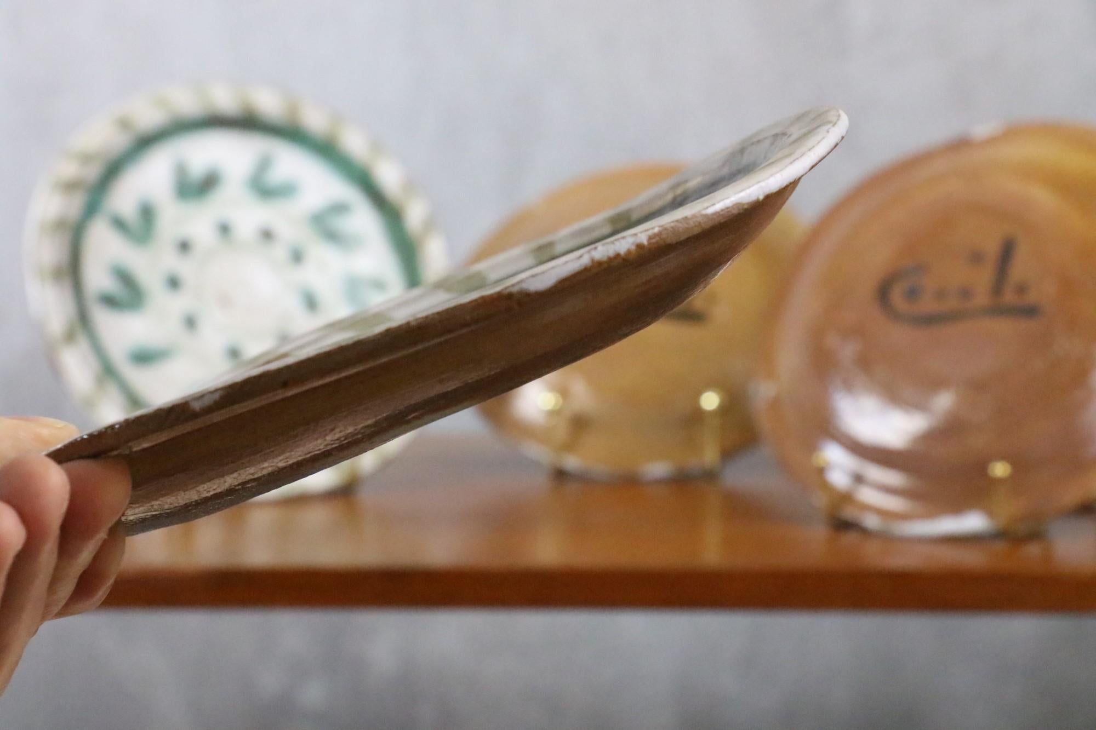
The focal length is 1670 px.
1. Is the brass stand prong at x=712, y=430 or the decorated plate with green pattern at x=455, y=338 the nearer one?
decorated plate with green pattern
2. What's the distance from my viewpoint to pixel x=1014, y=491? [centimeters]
73.4
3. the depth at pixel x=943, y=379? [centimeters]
76.1
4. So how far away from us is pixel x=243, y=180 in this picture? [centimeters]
84.5
